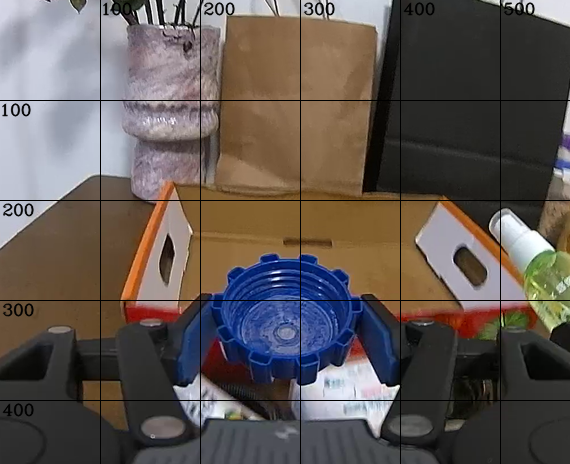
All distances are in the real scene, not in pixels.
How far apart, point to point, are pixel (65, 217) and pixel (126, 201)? About 92 mm
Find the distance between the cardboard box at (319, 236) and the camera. About 505 mm
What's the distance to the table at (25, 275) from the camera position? About 374 mm
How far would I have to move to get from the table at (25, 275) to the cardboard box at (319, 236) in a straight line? About 337 mm
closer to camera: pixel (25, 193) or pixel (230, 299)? Pixel (230, 299)
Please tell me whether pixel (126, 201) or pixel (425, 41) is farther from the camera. Pixel (126, 201)
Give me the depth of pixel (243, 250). About 474 mm
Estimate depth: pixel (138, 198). About 572 mm
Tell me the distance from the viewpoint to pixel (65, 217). About 498 mm
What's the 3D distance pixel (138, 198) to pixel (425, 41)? About 437 mm
